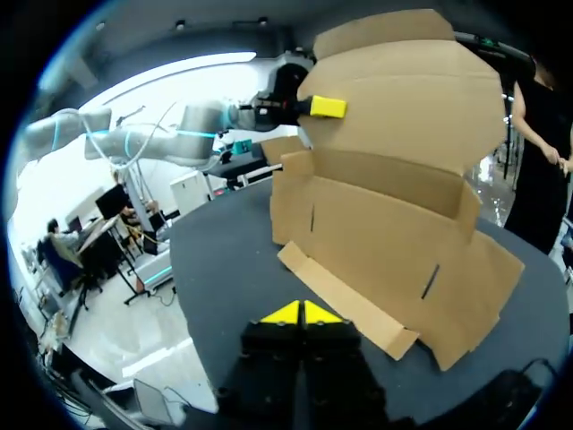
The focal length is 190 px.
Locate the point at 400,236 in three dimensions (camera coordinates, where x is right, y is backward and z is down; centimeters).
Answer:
(10.7, -17.9, 0.6)

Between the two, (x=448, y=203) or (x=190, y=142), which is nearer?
(x=448, y=203)

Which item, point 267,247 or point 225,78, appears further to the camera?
point 225,78

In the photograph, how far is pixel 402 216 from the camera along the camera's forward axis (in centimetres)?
17.2

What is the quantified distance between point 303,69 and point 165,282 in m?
1.863

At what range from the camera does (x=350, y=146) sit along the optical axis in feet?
0.640

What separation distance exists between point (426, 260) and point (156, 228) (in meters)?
2.013

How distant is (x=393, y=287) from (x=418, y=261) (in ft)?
0.167

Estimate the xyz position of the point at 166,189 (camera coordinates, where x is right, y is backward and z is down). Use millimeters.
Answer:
(-2069, -2345, -634)

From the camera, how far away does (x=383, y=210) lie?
0.189 metres

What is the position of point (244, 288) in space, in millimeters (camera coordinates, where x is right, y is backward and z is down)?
(-92, -296, 99)

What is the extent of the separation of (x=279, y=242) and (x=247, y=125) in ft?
0.844

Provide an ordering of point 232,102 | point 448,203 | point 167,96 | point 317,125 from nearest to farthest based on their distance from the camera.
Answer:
point 448,203
point 317,125
point 232,102
point 167,96

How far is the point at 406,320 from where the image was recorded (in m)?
0.187

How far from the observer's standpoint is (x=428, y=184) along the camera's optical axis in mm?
139

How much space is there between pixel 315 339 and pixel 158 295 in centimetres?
182.4

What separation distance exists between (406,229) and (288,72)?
277 mm

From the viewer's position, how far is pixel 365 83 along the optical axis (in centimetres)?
15.0

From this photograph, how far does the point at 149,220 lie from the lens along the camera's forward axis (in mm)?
1344

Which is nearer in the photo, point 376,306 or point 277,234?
point 376,306

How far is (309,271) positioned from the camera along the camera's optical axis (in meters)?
0.309

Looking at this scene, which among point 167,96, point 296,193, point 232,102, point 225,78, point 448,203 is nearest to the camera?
point 448,203

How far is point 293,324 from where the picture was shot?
0.081 meters
